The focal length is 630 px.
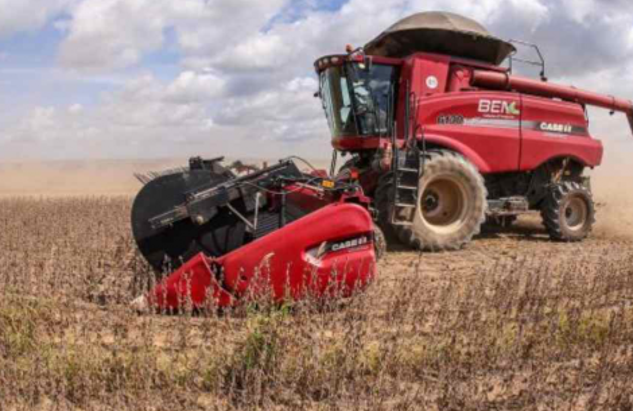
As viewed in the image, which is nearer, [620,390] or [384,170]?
[620,390]

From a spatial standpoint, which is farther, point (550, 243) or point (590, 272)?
point (550, 243)

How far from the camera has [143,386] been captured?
346 cm

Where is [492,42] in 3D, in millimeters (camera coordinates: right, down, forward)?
(2562, -2375, 9021)

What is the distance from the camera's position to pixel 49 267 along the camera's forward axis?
650cm

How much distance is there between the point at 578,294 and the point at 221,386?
3.78m

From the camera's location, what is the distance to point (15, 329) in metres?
4.42

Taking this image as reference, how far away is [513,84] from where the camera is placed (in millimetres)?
9337

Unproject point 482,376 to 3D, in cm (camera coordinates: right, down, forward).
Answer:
(98, 100, 368)

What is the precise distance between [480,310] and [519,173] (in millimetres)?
5167

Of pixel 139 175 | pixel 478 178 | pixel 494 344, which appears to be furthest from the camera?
pixel 478 178

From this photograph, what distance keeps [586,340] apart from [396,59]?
16.5 feet

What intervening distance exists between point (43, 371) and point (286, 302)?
66.9 inches

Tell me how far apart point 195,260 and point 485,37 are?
6.05 m

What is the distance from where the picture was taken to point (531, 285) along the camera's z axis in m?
5.90

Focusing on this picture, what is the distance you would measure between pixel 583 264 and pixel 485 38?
351 centimetres

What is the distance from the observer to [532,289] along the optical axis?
18.7 ft

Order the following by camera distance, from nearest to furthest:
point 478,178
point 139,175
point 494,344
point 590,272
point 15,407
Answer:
point 15,407, point 494,344, point 139,175, point 590,272, point 478,178

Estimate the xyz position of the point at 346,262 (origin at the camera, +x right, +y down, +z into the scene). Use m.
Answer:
(0.24, 0.44, 4.92)

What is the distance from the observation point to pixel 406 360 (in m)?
3.84

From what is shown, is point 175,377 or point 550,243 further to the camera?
point 550,243

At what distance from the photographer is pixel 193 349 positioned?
4.09m

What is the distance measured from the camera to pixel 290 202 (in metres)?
5.58
